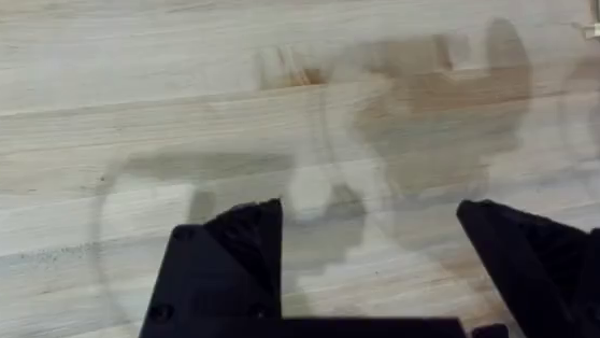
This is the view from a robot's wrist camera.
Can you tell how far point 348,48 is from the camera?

46.1cm

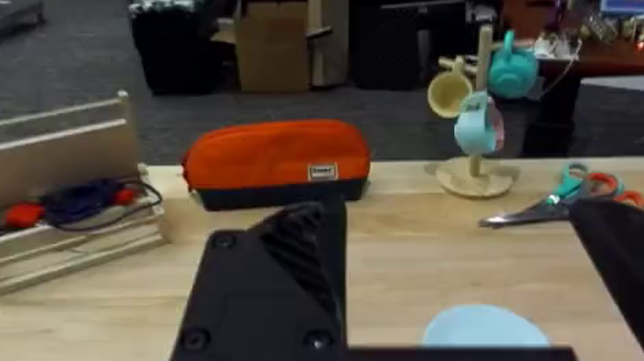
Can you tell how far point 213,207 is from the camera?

64.2cm

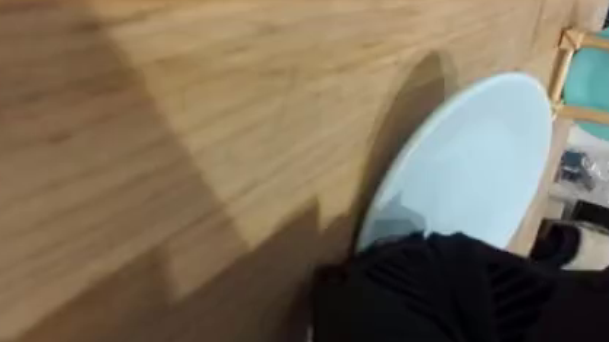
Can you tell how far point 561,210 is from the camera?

223.3cm

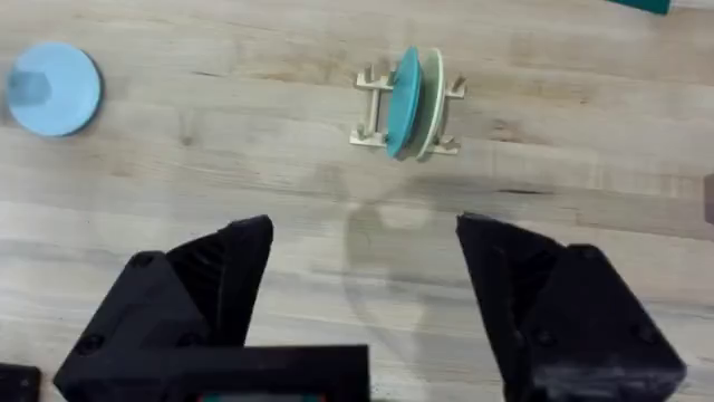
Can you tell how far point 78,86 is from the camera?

49.7cm

